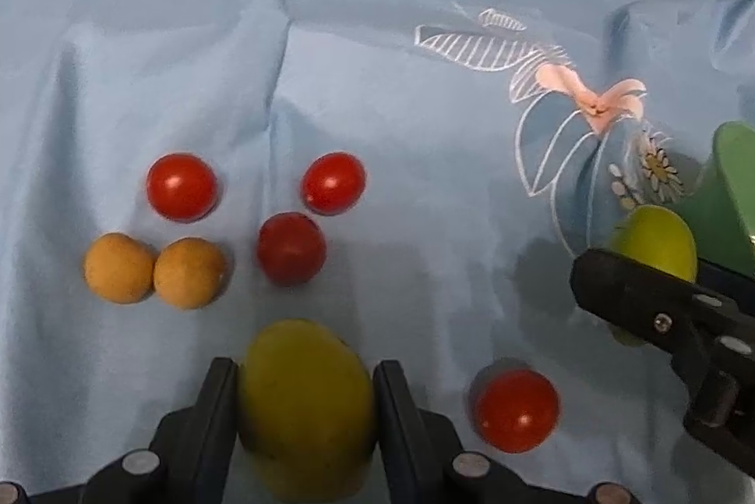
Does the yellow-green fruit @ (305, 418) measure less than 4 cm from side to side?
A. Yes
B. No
A
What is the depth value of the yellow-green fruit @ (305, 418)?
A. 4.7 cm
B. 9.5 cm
B
